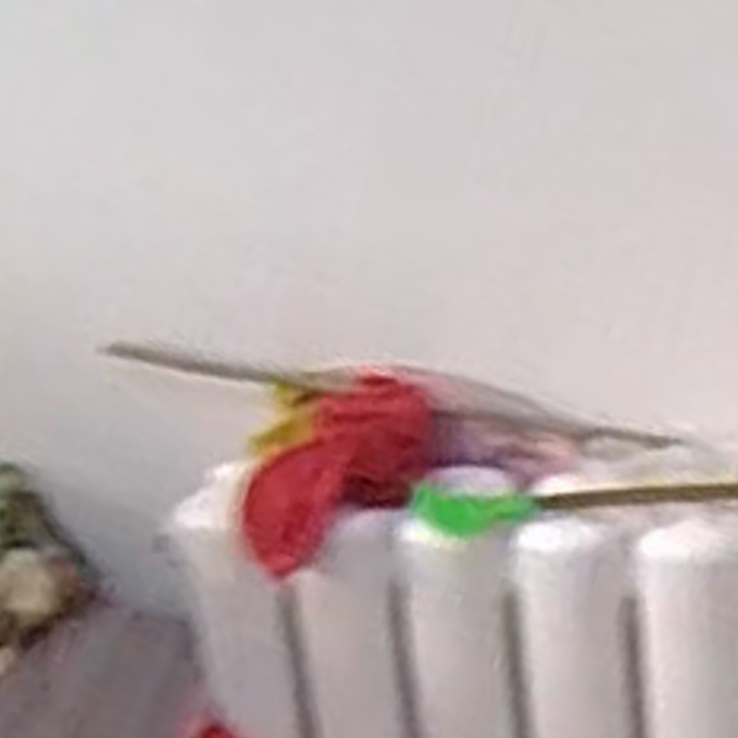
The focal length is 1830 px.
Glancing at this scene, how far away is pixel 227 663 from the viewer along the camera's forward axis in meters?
1.125

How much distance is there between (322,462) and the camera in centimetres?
107.6

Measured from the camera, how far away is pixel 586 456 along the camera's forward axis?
1.110 meters

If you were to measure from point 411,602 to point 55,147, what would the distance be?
519 millimetres

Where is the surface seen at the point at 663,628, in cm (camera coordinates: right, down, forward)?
(16.2, 14.4, 104.7)

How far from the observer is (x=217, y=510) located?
1.125m

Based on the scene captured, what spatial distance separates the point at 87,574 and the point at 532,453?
1.038ft

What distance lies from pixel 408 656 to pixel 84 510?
0.813ft

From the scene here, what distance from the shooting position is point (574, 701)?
1088 millimetres

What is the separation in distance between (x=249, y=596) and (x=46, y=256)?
0.411 m

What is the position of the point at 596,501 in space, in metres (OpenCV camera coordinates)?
(0.128, 0.075, 1.064)

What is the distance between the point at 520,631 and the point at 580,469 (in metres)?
0.105

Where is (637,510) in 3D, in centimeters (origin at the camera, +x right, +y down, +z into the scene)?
(14.8, 7.8, 104.1)

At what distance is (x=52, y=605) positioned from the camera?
1213 mm

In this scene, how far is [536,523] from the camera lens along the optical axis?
3.432 feet

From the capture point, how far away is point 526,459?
3.682 ft

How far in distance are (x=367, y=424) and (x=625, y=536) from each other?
15.9cm

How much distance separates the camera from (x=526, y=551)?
41.32 inches
